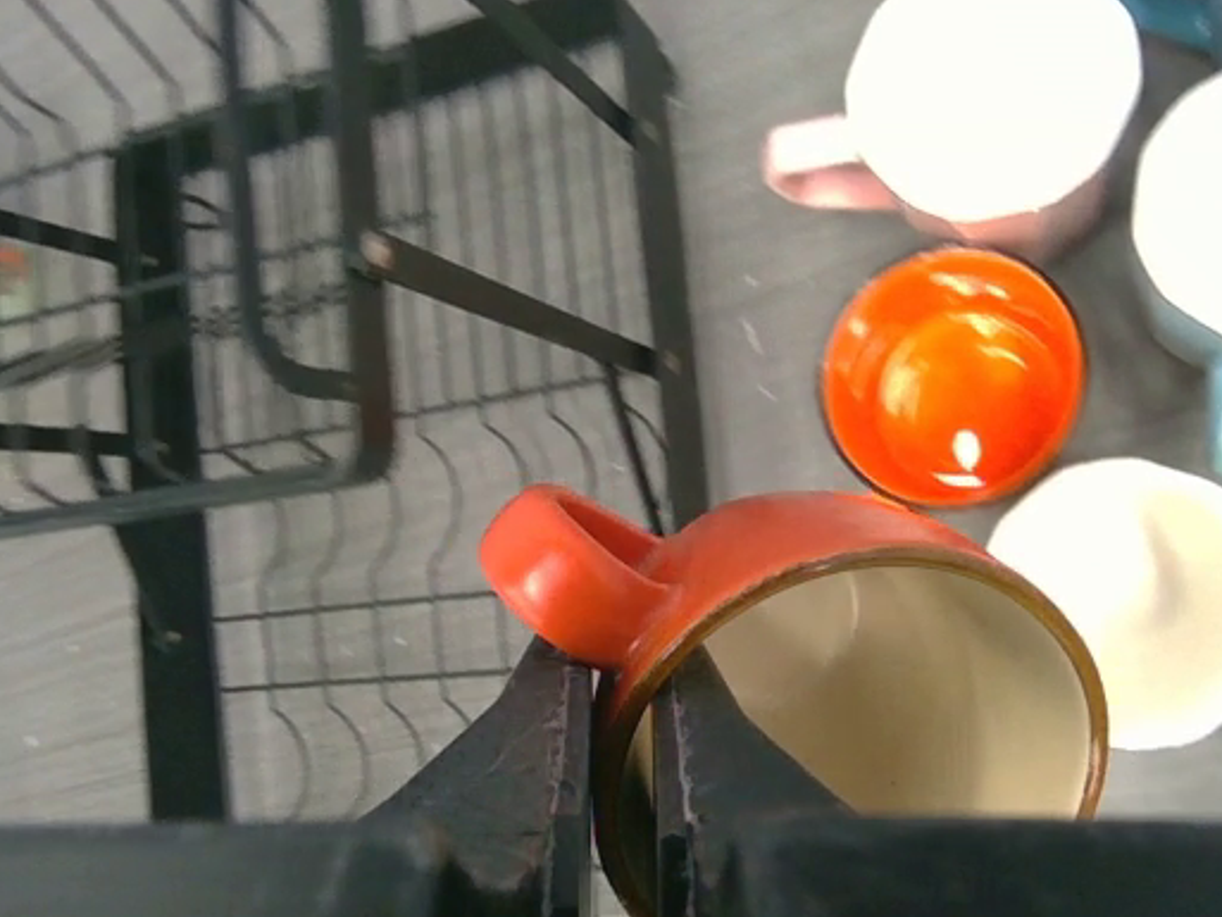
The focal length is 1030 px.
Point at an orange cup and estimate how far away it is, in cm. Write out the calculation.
Location: (954, 358)
Endpoints: (823, 377), (1085, 377)
Apparent span = 1085 - 823 = 262 px
Actual span ≈ 8.5 cm
Distance = focal length * actual span / apparent span = 1030 * 8.5 / 262 = 33.4 cm
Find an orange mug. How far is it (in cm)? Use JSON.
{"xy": [903, 663], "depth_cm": 15.2}
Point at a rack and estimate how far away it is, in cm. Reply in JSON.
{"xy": [251, 298], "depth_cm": 21.7}
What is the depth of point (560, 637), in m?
0.116
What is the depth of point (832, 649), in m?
0.157
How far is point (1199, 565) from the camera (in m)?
0.303
